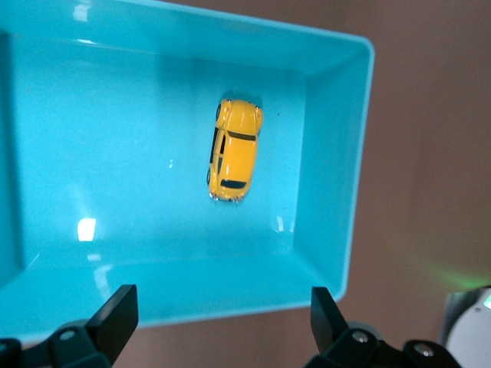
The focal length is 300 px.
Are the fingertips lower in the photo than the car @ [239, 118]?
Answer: Yes
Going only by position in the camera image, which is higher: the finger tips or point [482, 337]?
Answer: The finger tips
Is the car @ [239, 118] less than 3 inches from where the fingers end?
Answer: No
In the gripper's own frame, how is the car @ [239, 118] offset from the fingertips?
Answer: 0.2 inches to the right, 4.4 inches up, 5.9 inches forward
